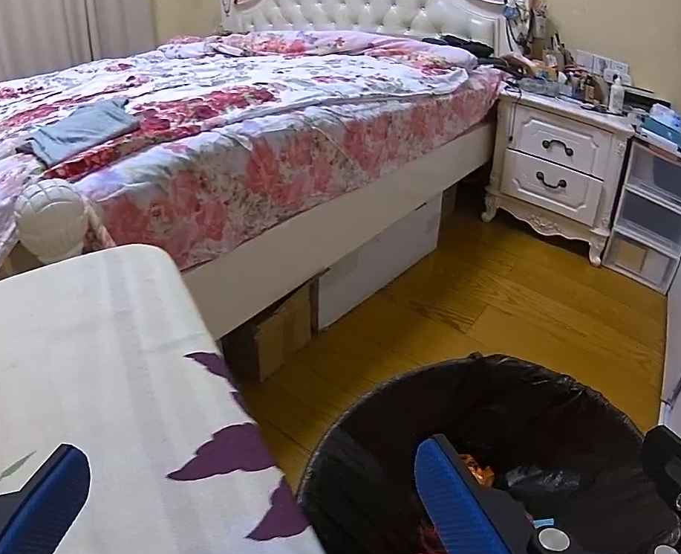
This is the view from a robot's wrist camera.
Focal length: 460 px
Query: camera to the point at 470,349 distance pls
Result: 1191 mm
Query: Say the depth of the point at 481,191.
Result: 1940 mm
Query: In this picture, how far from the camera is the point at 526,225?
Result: 1827 mm
